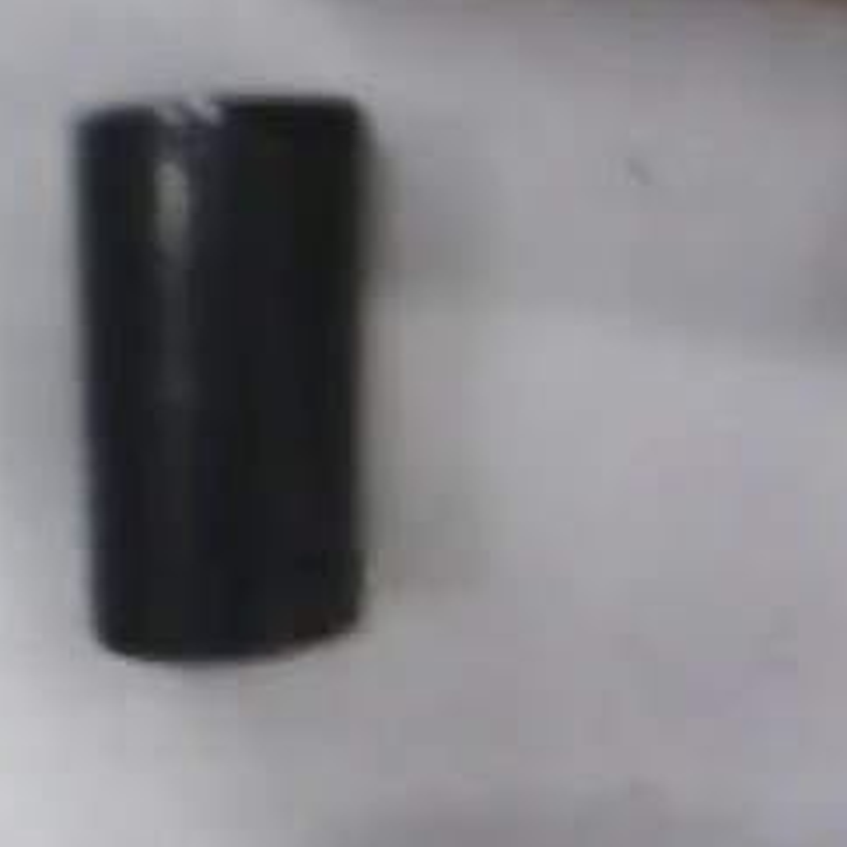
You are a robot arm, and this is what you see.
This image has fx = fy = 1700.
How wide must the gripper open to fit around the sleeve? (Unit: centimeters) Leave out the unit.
1.7
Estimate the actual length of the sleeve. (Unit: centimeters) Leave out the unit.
3.3
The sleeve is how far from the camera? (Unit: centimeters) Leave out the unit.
10.2
